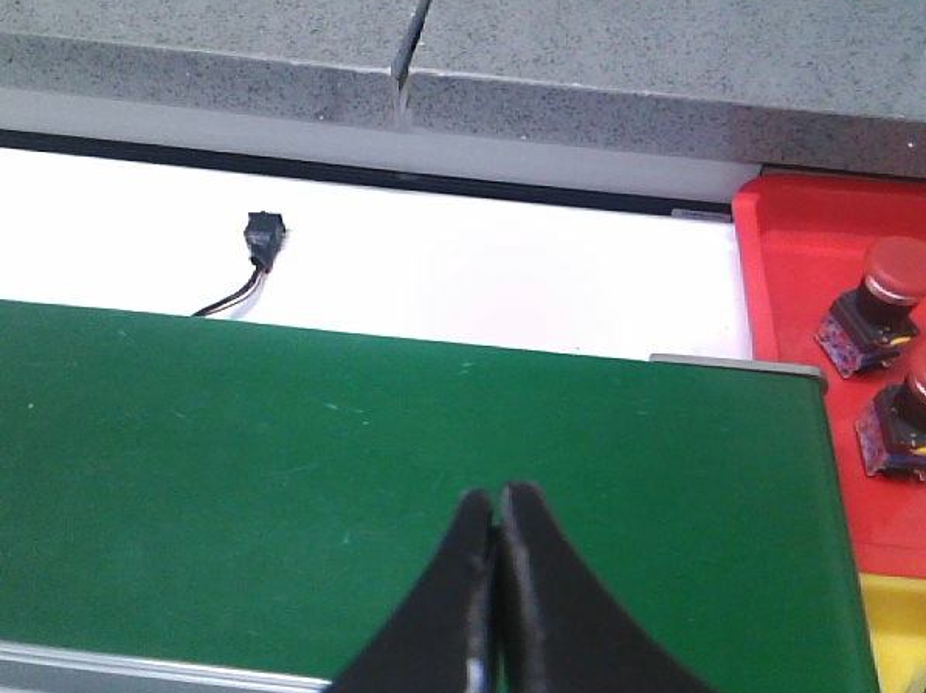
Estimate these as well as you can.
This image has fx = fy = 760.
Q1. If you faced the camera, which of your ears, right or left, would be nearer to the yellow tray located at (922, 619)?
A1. left

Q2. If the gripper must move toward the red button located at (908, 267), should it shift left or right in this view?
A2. right

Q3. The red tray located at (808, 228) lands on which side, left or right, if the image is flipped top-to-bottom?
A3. right

